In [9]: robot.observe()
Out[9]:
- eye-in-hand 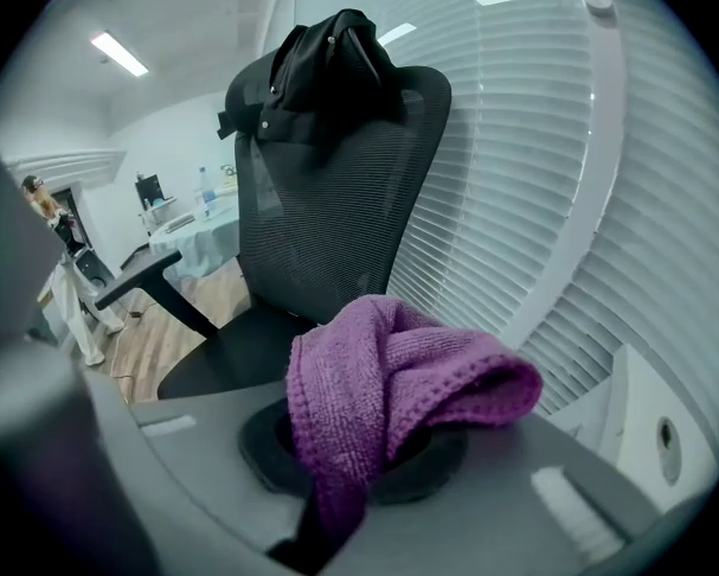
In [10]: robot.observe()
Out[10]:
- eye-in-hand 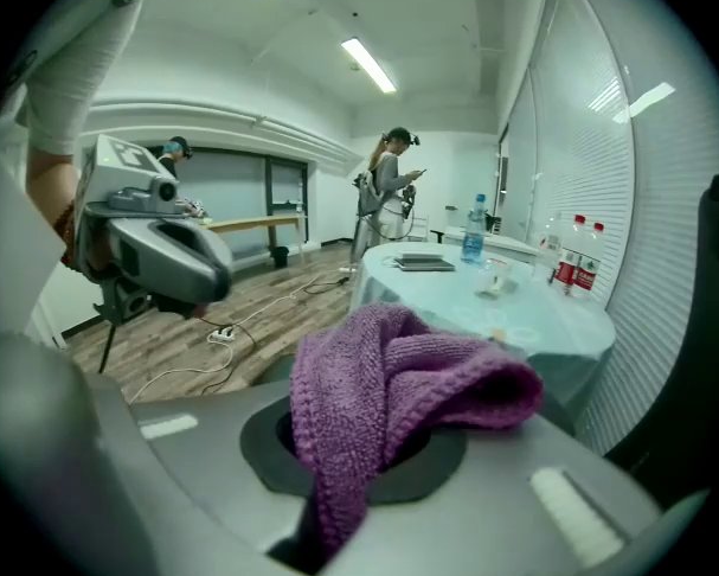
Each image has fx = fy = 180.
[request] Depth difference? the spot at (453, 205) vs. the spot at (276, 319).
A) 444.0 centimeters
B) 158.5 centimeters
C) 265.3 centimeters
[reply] B) 158.5 centimeters
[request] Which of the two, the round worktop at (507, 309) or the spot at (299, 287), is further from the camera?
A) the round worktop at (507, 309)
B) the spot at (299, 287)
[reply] B) the spot at (299, 287)
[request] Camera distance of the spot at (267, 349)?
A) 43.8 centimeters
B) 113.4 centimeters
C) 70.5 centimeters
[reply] B) 113.4 centimeters
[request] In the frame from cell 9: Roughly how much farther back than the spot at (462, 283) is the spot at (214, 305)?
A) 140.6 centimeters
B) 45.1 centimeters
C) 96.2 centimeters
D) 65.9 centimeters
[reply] C) 96.2 centimeters
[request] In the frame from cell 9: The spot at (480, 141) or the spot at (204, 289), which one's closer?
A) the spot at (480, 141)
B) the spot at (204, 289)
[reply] A) the spot at (480, 141)
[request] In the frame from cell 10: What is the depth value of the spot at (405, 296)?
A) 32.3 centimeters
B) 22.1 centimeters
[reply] A) 32.3 centimeters
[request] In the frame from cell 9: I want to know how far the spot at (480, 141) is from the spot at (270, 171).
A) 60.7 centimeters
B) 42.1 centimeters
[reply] B) 42.1 centimeters
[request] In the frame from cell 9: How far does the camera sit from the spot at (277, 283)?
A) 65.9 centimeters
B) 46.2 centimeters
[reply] B) 46.2 centimeters
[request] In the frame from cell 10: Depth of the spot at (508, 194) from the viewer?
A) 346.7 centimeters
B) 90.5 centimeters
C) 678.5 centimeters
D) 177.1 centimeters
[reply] D) 177.1 centimeters
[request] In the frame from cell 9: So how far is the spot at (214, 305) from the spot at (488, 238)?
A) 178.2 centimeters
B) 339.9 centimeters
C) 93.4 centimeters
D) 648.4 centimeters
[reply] A) 178.2 centimeters
